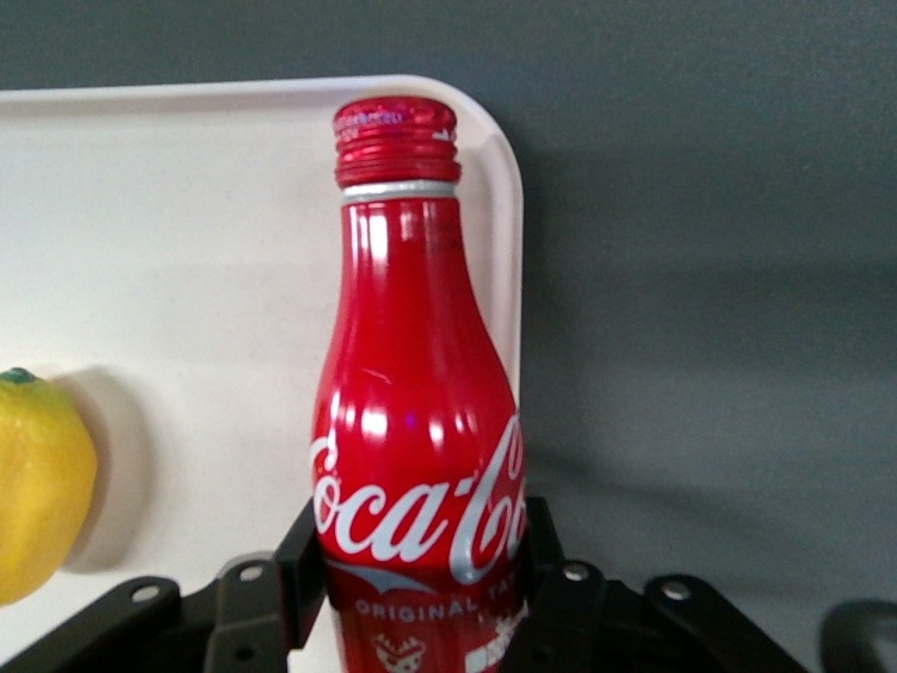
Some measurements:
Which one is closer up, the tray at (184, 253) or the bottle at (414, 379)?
Of the tray at (184, 253) and the bottle at (414, 379), the camera is closer to the bottle.
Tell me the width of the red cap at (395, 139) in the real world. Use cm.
The physical width of the red cap at (395, 139) comes out to 1.7cm.
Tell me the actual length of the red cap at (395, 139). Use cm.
In the real world, the longest dimension of the red cap at (395, 139) is about 2.6cm.
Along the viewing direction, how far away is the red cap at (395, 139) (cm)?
From the viewpoint of this photo, the red cap at (395, 139) is 10.9cm away.
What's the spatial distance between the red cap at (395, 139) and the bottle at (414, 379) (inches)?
A string stretched from the red cap at (395, 139) to the bottle at (414, 379) would measure 1.9in.
